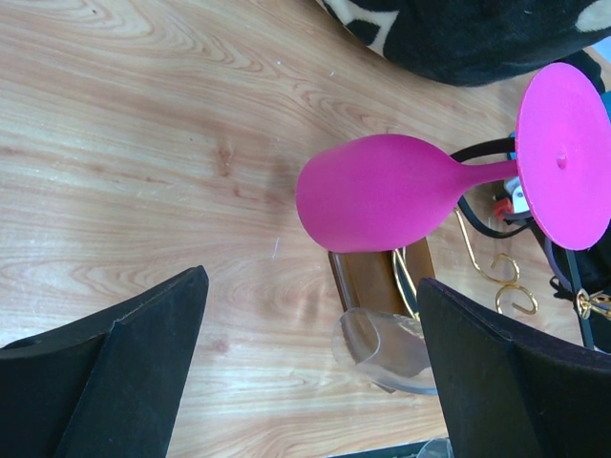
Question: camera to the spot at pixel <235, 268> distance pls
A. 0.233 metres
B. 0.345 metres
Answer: B.

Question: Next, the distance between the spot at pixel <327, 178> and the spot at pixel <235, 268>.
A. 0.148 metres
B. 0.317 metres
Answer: A.

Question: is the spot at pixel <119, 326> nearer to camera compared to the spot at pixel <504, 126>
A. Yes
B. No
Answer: A.

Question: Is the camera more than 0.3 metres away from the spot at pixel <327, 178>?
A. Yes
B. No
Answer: B.

